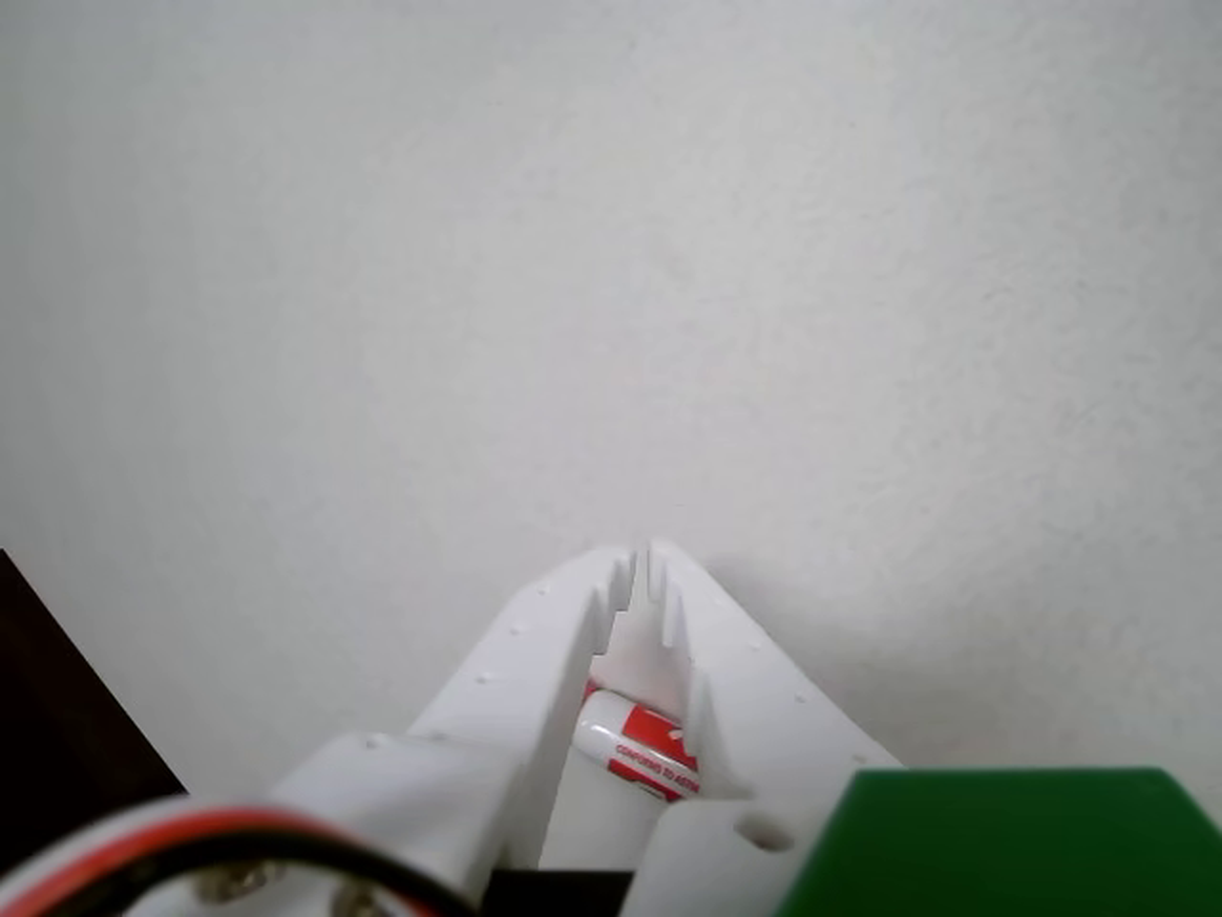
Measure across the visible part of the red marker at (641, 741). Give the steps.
True size ≈ 1.8 cm
Edges: (622, 779), (657, 713)
Size in pixels = √((657 - 622)² + (779 - 713)²) = 75 px
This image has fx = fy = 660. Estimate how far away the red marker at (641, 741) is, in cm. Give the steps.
Distance = focal length · true size / size in pixels = 660 · 1.8 / 75 = 15.8 cm
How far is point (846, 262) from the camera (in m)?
0.143
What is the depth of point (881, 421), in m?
0.146
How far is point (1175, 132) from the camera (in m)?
0.119
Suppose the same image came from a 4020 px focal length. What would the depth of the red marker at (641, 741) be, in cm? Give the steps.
Distance = focal length · true size / size in pixels = 4020 · 1.8 / 75 = 96.5 cm
